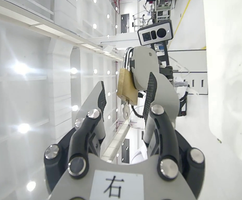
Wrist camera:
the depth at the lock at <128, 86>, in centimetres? The lock at <128, 86> sits about 20.8cm away.
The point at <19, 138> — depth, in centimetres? It's about 329.4cm away.
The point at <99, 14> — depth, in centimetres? Its depth is about 607.6cm.
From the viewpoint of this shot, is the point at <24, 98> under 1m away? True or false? False.
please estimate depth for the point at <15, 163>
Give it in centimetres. Maybe 327.0cm.
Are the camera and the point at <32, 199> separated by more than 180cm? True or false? True.
